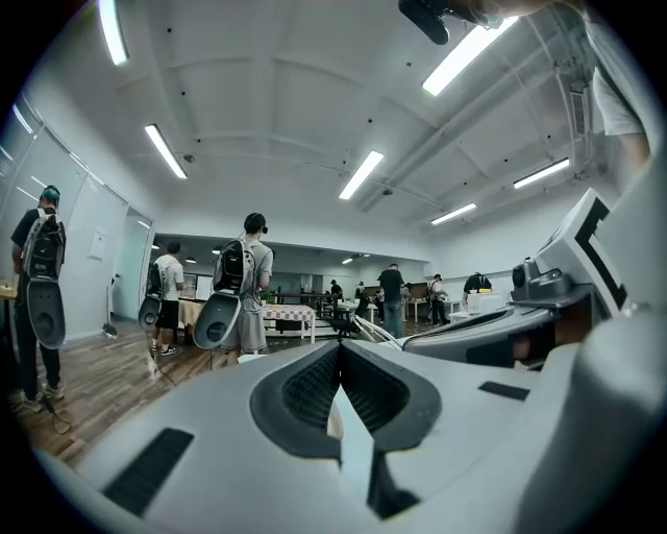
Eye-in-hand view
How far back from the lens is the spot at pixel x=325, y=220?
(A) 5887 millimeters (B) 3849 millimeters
(B) 3849 millimeters
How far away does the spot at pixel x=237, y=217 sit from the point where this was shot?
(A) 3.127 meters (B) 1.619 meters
(A) 3.127 meters
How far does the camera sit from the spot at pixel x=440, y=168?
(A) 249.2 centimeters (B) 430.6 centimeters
(A) 249.2 centimeters
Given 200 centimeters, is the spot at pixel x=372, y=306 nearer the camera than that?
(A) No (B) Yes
(A) No
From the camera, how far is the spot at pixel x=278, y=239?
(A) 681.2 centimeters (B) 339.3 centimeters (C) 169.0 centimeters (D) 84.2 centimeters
(B) 339.3 centimeters
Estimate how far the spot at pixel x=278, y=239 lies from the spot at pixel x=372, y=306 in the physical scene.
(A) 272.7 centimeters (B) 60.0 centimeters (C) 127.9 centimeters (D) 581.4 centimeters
(A) 272.7 centimeters
